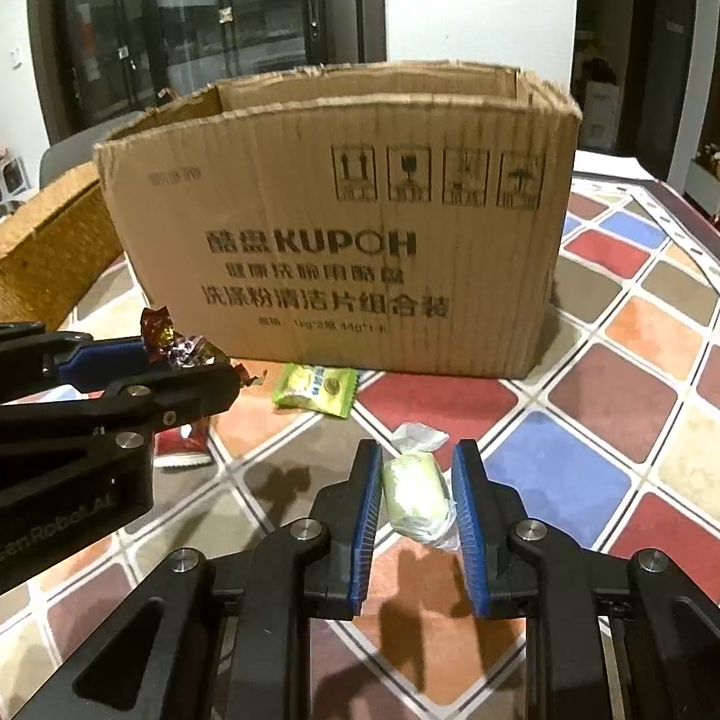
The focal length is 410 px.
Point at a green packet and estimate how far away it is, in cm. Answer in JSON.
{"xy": [315, 388], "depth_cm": 21.5}
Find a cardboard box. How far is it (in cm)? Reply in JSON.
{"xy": [368, 217], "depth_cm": 16.5}
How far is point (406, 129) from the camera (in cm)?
13.7
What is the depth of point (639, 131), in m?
2.554
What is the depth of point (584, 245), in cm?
35.0
